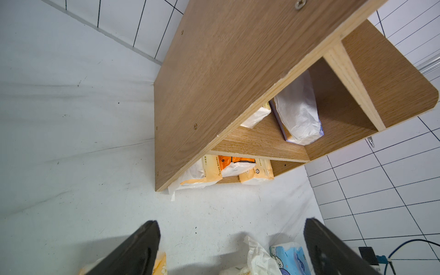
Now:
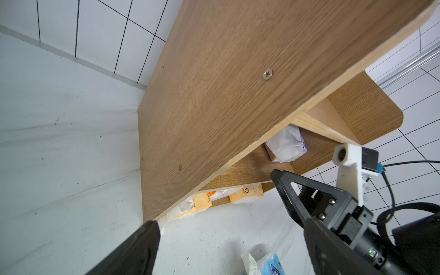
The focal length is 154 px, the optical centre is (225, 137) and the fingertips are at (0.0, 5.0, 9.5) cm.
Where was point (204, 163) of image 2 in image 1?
[221, 115]
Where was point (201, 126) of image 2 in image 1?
[220, 79]
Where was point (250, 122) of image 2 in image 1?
[277, 62]
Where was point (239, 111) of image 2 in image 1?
[265, 54]
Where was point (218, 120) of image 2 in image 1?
[239, 69]
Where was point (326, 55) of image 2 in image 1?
out of view
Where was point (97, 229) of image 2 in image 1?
[113, 186]
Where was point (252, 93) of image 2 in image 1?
[281, 29]
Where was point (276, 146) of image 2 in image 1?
[292, 123]
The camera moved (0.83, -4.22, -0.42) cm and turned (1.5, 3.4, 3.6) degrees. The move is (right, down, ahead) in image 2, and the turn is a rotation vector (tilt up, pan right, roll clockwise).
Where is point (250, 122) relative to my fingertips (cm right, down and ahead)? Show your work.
Same point in image 1: (277, 62)
Lens distortion: small
Corrected for the turn = (277, 62) rotated by (-1.5, -3.4, -3.6) degrees = (262, 65)
Disparity in y = 65 - 122 = -57 px
Pixels from centre = 65 - 137 = -72 px
Depth = (focal length · move down - pixels from centre · move ahead) / disparity = (154 · (-4.22) - (-72) · (-0.42)) / (-57) = (-649.88 - 30.24) / (-57) = -680.12 / (-57) = 11.9 cm
Right of the camera = (x - centre x) · depth / focal length = (250 - 225) · 11.9 / 154 = 1.9 cm
Down from the camera = (y - centre y) · depth / focal length = (122 - 137) · 11.9 / 154 = -1.2 cm
From the fingertips = (right, down, depth) - fingertips = (1.9, -1.2, 11.9) - (0.0, 5.0, 9.5) = (1.9, -6.2, 2.4) cm
Is that point where the fingertips would close? no
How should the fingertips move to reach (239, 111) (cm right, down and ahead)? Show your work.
Same point in image 1: (265, 54)
Lens distortion: small
Corrected for the turn = (265, 54) rotated by (-1.5, -3.4, -3.6) degrees = (250, 58)
Disparity in y = 58 - 111 = -53 px
Pixels from centre = 58 - 137 = -79 px
Depth = (focal length · move down - pixels from centre · move ahead) / disparity = (154 · (-4.22) - (-79) · (-0.42)) / (-53) = (-649.88 - 33.18) / (-53) = -683.06 / (-53) = 12.9 cm
Right of the camera = (x - centre x) · depth / focal length = (239 - 225) · 12.9 / 154 = 1.2 cm
Down from the camera = (y - centre y) · depth / focal length = (111 - 137) · 12.9 / 154 = -2.2 cm
From the fingertips = (right, down, depth) - fingertips = (1.2, -2.2, 12.9) - (0.0, 5.0, 9.5) = (1.2, -7.2, 3.4) cm
Is that point where the fingertips would close? no
